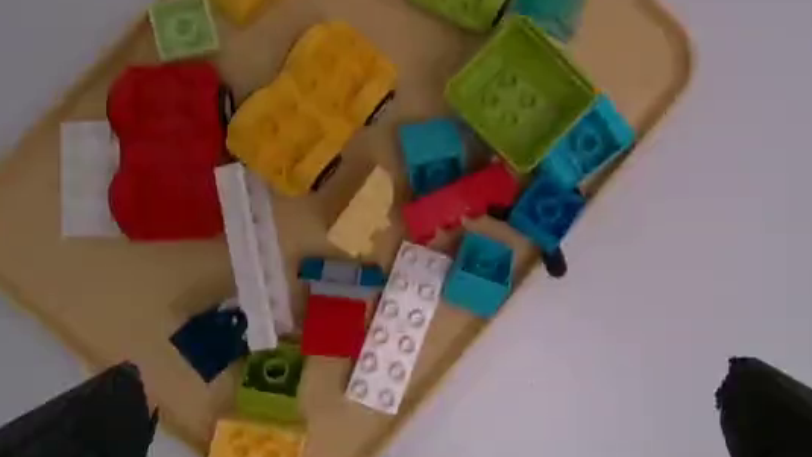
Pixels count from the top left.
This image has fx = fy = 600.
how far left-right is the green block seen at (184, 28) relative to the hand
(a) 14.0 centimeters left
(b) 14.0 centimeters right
a
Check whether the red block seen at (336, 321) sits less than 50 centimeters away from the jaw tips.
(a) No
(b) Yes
b
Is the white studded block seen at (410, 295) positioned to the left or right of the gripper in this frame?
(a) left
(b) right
a
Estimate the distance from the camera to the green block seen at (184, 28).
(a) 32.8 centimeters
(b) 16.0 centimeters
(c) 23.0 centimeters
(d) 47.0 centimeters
a
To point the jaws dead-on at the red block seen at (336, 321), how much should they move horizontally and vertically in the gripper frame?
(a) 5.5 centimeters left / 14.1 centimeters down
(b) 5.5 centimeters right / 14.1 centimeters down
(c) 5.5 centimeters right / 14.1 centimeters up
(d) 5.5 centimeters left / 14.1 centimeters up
a
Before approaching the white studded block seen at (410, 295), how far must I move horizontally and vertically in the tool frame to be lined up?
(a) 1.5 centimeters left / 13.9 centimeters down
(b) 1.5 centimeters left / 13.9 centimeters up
a
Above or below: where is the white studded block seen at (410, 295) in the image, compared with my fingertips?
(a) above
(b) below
a
